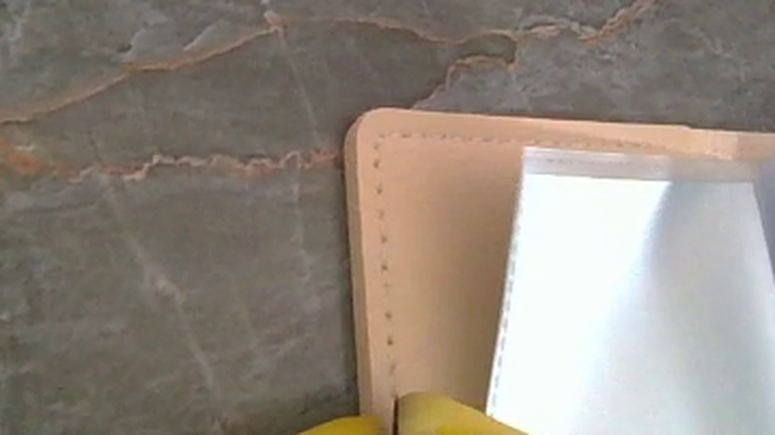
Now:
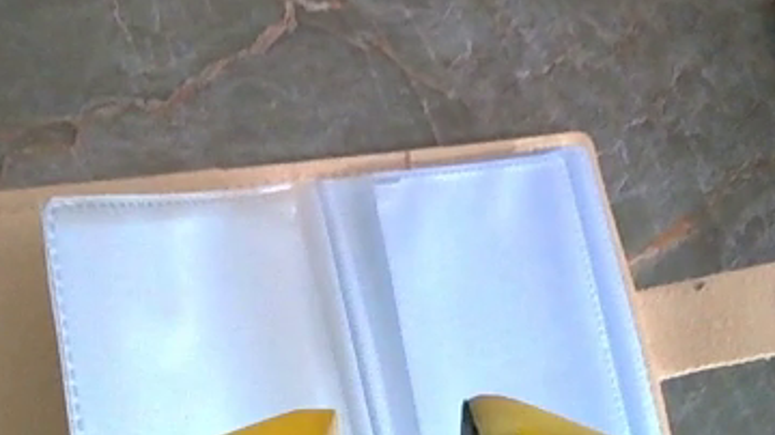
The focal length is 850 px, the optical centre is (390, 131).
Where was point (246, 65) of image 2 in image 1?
[674, 4]
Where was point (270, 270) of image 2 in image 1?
[707, 244]
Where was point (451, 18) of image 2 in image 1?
out of view
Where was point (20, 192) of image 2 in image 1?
[462, 108]
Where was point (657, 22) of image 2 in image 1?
out of view
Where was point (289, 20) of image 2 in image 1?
out of view
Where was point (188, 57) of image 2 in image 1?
out of view
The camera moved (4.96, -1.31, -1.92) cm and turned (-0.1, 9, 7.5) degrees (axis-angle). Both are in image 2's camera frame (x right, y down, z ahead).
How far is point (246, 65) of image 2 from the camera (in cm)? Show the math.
In image 1: (674, 4)
Lens distortion: small
Without the rotation = (674, 4) rotated by (0.1, -9, -7.5) degrees = (514, -19)
Disparity in x = 514 - 246 = 268 px
Pixels from centre = 514 - 390 = 124 px
Depth = (focal length * move right - pixels from centre * move ahead) / disparity = (850 * 4.96 - 124 * (-1.92)) / 268 = (4216 - (-238.08)) / 268 = 4454.08 / 268 = 16.6 cm
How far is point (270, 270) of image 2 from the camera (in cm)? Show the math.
In image 1: (707, 244)
Lens distortion: small
Without the rotation = (707, 244) rotated by (0.1, -9, -7.5) degrees = (574, 205)
Disparity in x = 574 - 270 = 304 px
Pixels from centre = 574 - 390 = 184 px
Depth = (focal length * move right - pixels from centre * move ahead) / disparity = (850 * 4.96 - 184 * (-1.92)) / 304 = (4216 - (-353.28)) / 304 = 4569.28 / 304 = 15.0 cm
